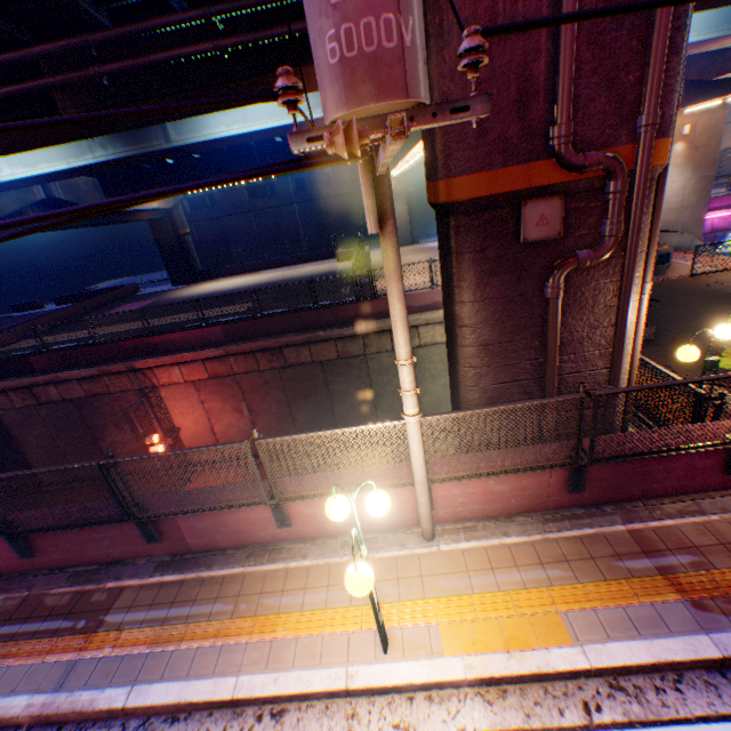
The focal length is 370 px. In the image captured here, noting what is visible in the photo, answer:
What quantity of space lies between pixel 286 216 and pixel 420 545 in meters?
45.1

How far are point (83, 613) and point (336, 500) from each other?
4.97 meters

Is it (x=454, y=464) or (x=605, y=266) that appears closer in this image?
(x=454, y=464)

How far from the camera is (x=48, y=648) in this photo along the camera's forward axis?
17.2 feet

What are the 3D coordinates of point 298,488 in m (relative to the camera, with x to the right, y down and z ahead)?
(-1.08, 1.99, 5.92)

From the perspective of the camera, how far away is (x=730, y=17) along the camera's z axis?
464 inches

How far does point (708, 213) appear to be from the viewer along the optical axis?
82.0 feet

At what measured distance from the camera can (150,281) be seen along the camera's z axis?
46281mm

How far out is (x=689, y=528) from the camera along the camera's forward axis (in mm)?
5281

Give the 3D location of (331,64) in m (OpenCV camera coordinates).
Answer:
(-0.22, -1.99, 2.42)

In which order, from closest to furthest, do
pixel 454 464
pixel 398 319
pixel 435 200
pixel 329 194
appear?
1. pixel 398 319
2. pixel 454 464
3. pixel 435 200
4. pixel 329 194

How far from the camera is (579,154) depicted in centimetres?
496

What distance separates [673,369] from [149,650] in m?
11.6

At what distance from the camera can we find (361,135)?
4.95 feet

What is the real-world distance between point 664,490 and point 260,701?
6413mm

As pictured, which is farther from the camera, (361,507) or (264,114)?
(264,114)

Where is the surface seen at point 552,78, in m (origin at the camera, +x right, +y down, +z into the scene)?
(2.41, -3.71, 4.71)

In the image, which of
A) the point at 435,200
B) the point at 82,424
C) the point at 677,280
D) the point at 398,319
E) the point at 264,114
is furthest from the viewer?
the point at 82,424

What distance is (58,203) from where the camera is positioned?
21.3 m

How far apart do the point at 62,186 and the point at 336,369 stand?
19595 mm

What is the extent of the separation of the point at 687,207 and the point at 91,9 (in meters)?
27.8

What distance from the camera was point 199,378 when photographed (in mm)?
16766

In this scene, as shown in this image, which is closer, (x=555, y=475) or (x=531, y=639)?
(x=531, y=639)
